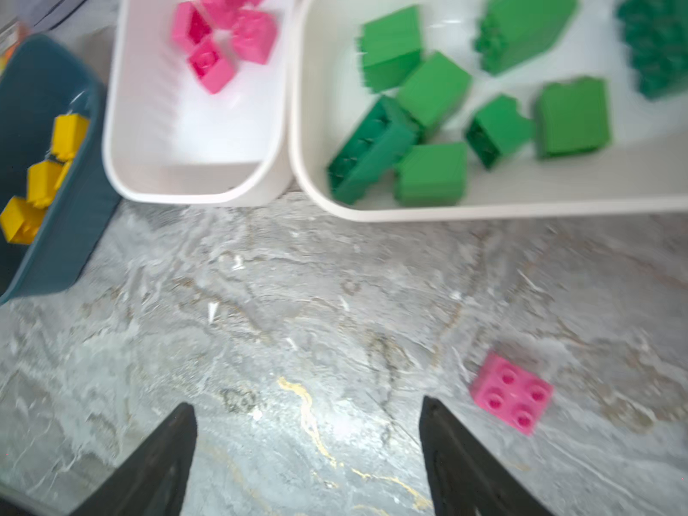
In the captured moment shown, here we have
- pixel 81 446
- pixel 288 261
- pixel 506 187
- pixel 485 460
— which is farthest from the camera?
pixel 81 446

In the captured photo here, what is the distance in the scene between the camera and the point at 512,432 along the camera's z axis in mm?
206

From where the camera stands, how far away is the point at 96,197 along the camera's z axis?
0.826 feet

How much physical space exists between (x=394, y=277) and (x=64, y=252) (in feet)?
1.055

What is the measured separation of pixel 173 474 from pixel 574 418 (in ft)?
0.748

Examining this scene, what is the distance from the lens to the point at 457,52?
0.224m

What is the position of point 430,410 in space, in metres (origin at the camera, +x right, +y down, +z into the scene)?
(0.025, 0.043, 0.092)

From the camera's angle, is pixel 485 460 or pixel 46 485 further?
pixel 46 485

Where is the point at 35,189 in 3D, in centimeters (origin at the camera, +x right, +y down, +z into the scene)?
(-34.1, -7.1, 26.9)

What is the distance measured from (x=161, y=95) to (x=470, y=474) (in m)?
0.332

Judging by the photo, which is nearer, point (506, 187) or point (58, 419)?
point (506, 187)

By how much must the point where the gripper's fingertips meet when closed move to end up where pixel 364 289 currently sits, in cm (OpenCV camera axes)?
(2.9, -2.6, 13.5)

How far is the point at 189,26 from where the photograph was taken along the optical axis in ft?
0.805

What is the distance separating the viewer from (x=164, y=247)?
0.883 feet

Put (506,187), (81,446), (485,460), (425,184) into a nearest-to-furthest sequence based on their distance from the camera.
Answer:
(485,460), (425,184), (506,187), (81,446)

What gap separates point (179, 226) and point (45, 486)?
0.324m

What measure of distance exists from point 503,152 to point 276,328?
0.656ft

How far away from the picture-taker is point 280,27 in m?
0.254

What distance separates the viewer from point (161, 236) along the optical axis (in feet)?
0.889

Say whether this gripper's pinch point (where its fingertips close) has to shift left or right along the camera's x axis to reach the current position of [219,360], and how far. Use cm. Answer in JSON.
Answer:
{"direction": "left", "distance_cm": 10.0}

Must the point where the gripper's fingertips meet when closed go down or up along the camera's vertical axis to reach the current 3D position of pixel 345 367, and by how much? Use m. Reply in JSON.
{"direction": "down", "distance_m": 0.031}

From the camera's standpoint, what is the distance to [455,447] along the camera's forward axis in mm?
78

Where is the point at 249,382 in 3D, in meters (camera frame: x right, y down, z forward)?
(-0.084, 0.102, 0.242)

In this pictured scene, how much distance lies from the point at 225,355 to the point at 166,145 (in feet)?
0.650

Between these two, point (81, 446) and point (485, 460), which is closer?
point (485, 460)

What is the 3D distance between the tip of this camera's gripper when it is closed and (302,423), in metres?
0.158

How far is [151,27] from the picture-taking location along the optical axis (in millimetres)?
235
